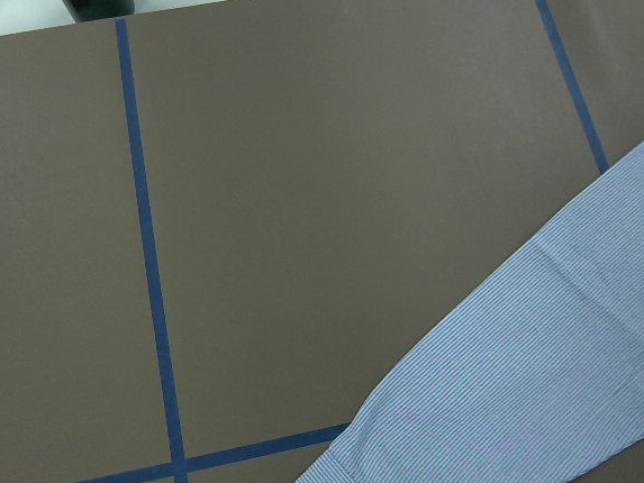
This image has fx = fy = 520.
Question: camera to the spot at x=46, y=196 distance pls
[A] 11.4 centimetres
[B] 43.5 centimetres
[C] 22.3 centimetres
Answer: B

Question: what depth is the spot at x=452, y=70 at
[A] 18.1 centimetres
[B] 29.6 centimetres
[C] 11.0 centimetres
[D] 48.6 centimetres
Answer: D

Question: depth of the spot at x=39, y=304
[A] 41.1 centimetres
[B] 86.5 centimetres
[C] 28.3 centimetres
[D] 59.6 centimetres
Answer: A

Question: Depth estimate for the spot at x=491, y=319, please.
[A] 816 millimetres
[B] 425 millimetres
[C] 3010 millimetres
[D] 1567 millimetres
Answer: B

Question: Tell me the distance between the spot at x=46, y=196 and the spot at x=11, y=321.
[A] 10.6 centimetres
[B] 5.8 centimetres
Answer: A

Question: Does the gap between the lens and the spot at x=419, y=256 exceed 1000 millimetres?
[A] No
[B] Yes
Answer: A

